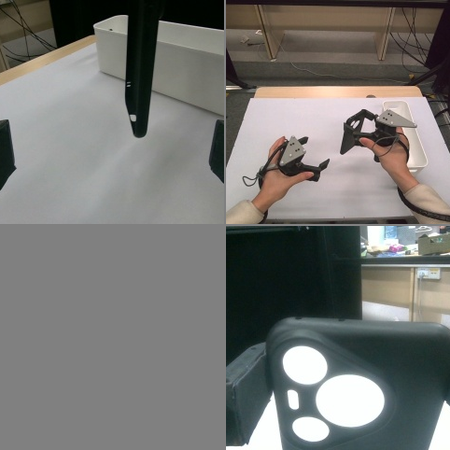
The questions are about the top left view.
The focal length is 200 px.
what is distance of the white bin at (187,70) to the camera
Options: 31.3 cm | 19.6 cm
31.3 cm
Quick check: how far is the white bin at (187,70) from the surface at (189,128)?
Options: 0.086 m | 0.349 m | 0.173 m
0.086 m
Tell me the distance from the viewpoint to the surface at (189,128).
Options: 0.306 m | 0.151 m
0.306 m
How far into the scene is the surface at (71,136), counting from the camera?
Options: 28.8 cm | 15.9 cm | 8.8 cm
28.8 cm
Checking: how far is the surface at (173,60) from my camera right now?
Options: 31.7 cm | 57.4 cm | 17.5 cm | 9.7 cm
31.7 cm
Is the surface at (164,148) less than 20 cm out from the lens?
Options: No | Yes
No
